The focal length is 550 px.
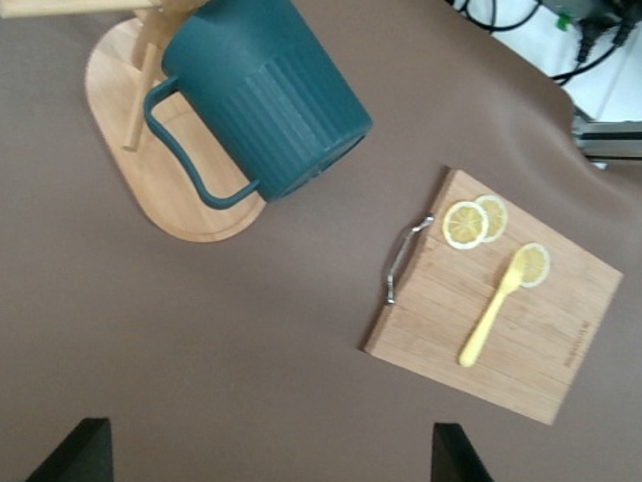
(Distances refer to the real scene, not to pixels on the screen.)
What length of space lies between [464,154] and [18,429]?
0.555m

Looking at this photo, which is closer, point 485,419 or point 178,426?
point 178,426

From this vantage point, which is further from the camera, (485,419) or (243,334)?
(485,419)

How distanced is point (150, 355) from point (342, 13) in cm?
40.1

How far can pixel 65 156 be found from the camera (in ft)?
1.581

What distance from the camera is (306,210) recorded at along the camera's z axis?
1.913ft

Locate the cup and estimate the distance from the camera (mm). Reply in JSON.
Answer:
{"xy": [269, 88], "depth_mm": 273}

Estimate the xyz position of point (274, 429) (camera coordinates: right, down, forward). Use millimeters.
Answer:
(-53, 213, 610)

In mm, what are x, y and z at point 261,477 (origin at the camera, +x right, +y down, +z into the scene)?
(-68, 269, 613)

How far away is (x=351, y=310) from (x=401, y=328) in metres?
0.065

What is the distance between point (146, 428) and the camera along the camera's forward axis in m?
0.551

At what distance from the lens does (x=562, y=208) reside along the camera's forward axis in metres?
0.719

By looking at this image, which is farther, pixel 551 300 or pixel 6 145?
pixel 551 300

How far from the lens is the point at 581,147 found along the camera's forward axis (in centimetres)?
70.4

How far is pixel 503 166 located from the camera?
67.3cm

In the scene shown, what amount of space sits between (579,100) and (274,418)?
562 millimetres

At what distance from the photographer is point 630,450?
0.870m

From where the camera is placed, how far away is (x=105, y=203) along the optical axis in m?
0.502
